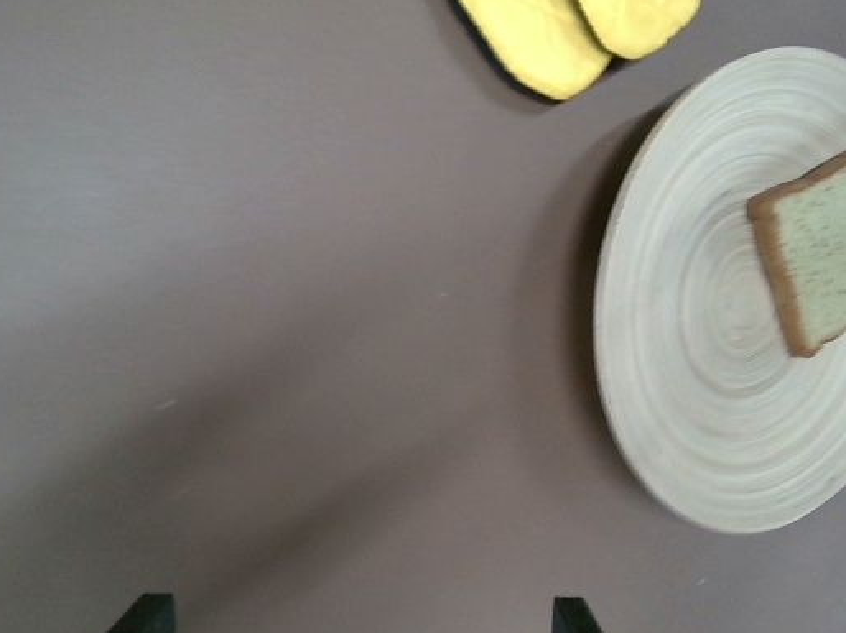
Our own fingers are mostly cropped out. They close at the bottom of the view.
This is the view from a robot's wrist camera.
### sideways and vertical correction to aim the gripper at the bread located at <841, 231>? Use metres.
Right: 0.287 m, then up: 0.129 m

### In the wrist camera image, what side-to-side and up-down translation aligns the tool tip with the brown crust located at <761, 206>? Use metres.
Right: 0.228 m, then up: 0.142 m

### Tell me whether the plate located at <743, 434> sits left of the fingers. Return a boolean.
False

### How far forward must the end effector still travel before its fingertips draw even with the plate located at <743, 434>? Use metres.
0.257 m

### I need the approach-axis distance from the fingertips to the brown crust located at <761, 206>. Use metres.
0.238 m

